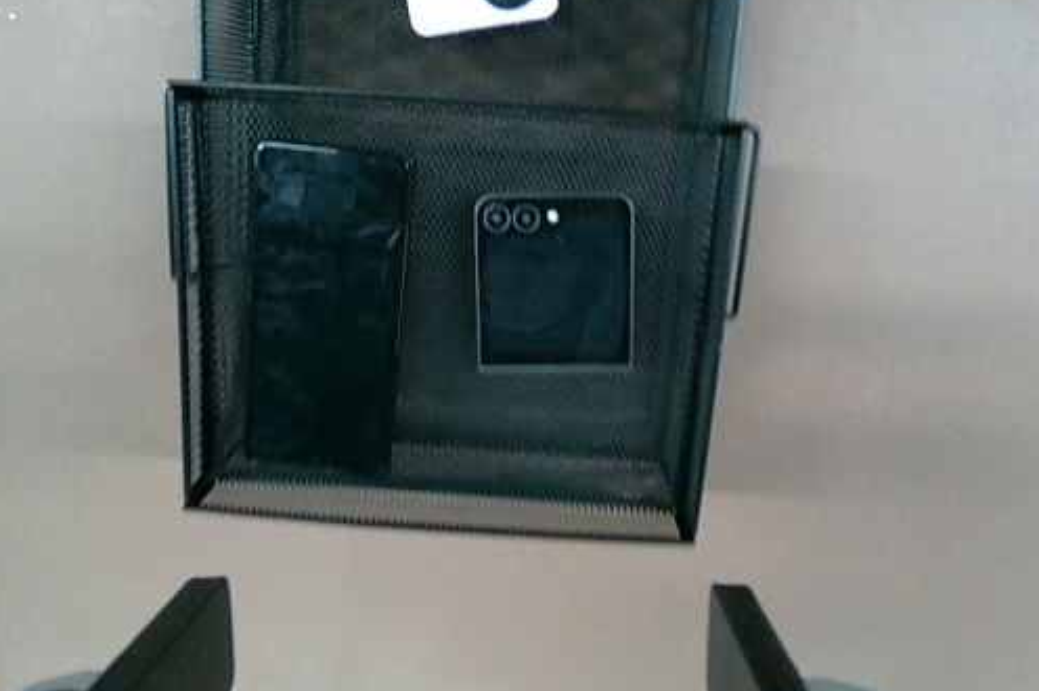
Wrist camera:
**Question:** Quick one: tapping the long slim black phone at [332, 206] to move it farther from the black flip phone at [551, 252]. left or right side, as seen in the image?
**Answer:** right

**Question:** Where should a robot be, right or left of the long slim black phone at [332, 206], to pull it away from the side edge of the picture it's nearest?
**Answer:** right

